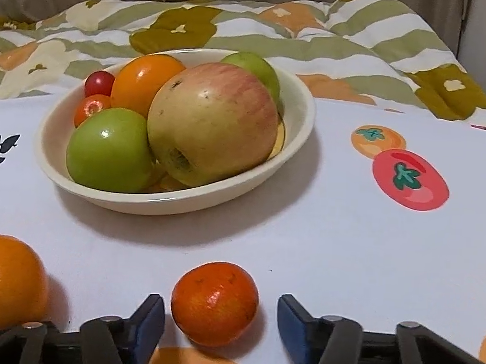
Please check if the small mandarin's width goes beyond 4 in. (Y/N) N
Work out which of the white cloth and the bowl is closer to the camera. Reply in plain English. Looks like the white cloth.
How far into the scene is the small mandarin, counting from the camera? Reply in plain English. Somewhere near 5.5 in.
